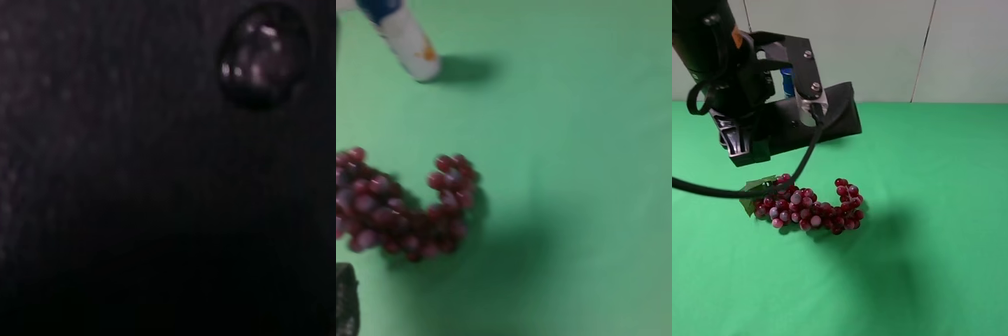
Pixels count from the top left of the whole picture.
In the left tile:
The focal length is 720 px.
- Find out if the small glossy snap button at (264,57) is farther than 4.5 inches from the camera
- No.
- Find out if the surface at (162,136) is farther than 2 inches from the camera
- Yes.
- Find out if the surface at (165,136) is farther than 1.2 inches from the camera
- Yes.
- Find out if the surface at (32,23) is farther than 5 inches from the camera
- No.
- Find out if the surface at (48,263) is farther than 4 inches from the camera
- No.
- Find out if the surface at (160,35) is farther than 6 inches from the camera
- No.
